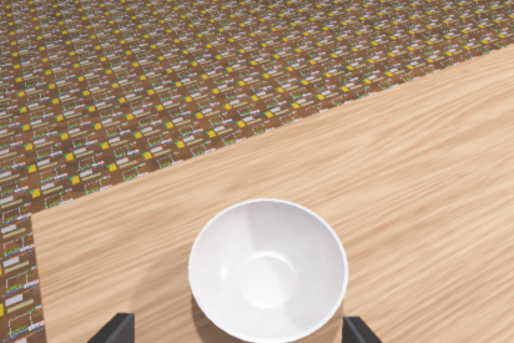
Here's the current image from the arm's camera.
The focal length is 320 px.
How far the fingers are from the bowl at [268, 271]?
Answer:
Looks like 20.2 cm.
